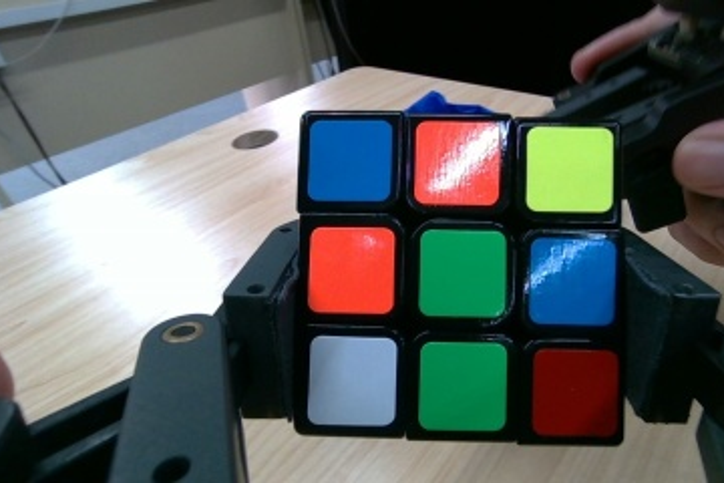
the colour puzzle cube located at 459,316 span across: 60 mm
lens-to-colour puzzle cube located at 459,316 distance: 82 mm
